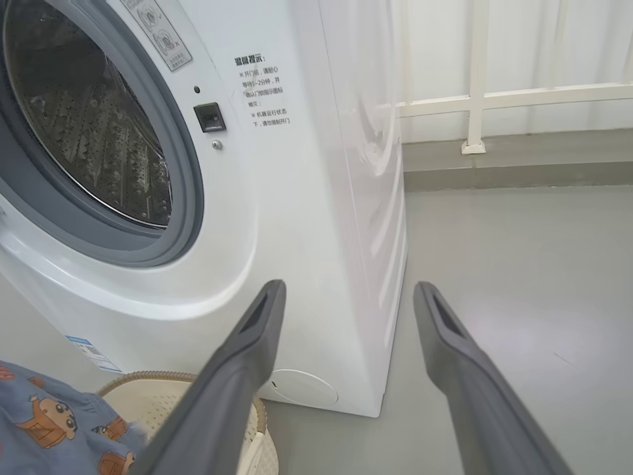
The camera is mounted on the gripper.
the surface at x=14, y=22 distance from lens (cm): 37
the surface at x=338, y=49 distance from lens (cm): 25
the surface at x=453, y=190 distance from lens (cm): 94
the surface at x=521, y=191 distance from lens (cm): 86
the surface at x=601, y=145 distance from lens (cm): 84
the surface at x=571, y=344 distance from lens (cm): 49
